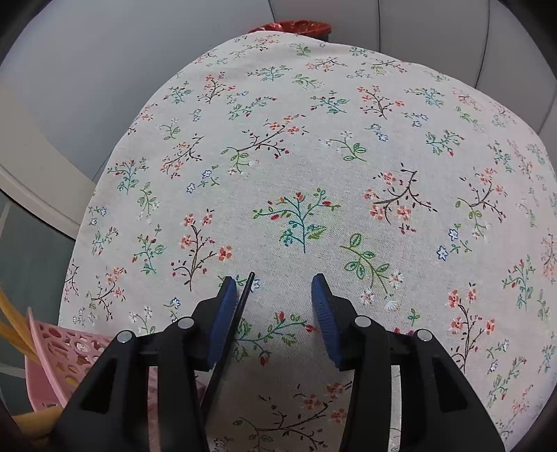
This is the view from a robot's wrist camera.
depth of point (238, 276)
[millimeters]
134mm

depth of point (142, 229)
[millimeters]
169mm

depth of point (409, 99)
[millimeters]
163mm

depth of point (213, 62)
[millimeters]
237mm

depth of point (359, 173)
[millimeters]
143mm

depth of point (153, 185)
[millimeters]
188mm

